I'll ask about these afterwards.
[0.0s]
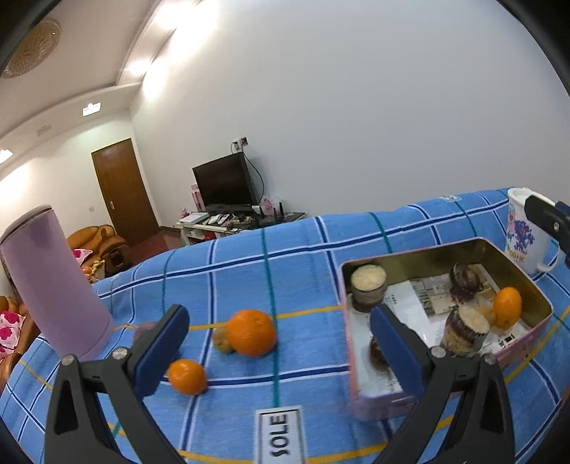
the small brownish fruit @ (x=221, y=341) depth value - 0.20 meters
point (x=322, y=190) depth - 1.44 meters
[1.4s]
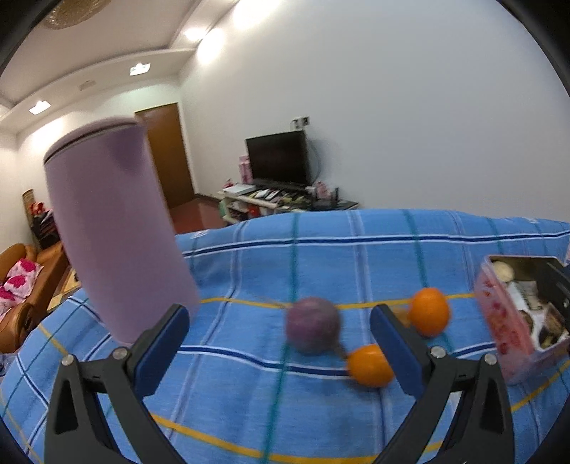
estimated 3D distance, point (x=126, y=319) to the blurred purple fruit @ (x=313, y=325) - 0.18 meters
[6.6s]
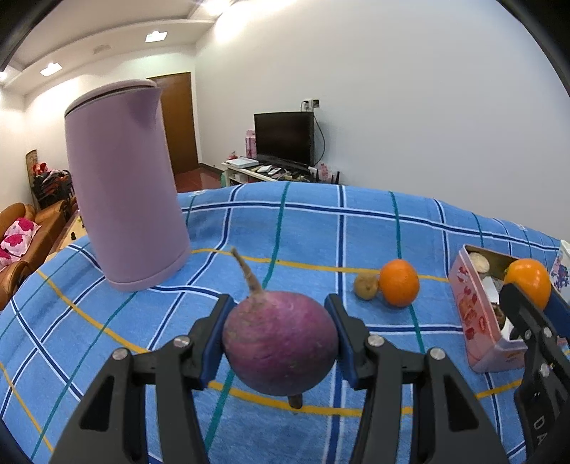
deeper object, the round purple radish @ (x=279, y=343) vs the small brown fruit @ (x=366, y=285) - the small brown fruit
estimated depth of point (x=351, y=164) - 1.48 meters
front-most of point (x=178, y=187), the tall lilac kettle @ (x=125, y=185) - the tall lilac kettle @ (x=125, y=185)
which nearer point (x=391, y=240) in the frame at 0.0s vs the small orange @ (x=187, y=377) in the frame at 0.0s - the small orange @ (x=187, y=377) in the frame at 0.0s
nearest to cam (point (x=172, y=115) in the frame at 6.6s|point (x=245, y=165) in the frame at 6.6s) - point (x=245, y=165) in the frame at 6.6s
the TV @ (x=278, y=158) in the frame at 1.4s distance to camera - 1.77 meters
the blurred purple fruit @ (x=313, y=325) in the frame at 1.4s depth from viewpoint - 0.16 meters
